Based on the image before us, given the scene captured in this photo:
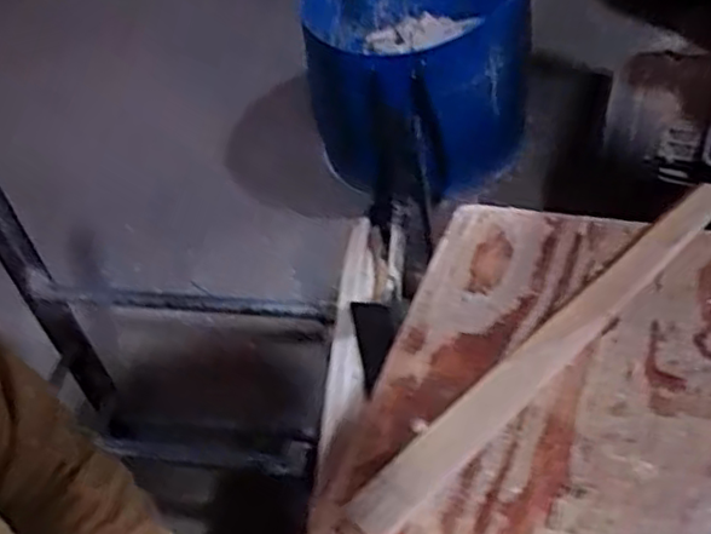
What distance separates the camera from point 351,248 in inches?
46.14

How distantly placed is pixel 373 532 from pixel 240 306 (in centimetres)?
64.8

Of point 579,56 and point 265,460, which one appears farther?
point 579,56

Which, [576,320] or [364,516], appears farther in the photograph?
[576,320]

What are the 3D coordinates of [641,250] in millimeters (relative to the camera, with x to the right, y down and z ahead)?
(276, -16, 749)

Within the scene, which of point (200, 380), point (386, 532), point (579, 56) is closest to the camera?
point (386, 532)

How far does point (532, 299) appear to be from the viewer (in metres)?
0.735

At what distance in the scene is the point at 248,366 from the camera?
1640 mm

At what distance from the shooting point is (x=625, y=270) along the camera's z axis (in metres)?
0.730

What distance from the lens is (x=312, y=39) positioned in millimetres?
1759

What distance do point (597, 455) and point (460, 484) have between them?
0.110m

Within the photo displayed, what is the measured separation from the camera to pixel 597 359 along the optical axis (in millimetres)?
670

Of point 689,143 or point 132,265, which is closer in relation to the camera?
point 689,143

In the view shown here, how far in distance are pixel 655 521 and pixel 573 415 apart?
0.106 metres

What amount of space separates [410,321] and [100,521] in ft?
1.325

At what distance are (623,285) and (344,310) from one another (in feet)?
1.492

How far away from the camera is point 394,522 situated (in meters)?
0.565

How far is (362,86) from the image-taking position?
5.668 ft

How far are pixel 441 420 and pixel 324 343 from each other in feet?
3.219

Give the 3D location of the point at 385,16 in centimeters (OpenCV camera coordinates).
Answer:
(8.1, -69.1, 213.8)

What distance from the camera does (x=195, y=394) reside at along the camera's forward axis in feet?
5.287

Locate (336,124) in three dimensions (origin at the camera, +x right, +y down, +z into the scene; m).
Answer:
(-0.046, -0.346, 1.873)

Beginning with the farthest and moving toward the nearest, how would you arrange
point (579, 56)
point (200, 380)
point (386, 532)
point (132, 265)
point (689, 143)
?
1. point (579, 56)
2. point (132, 265)
3. point (200, 380)
4. point (689, 143)
5. point (386, 532)
